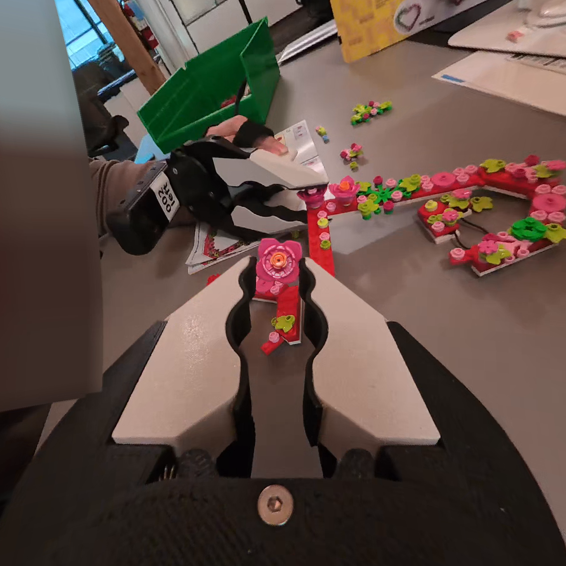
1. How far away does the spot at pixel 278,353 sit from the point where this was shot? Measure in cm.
Roughly 21.9 cm.
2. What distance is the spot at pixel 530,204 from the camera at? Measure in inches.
That's 8.5 in.
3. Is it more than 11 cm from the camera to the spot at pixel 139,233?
yes
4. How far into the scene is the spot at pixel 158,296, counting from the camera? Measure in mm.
Looks like 328 mm.
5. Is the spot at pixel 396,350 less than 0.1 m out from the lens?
yes
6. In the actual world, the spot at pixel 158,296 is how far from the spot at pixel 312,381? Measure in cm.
Estimated: 28.9 cm.
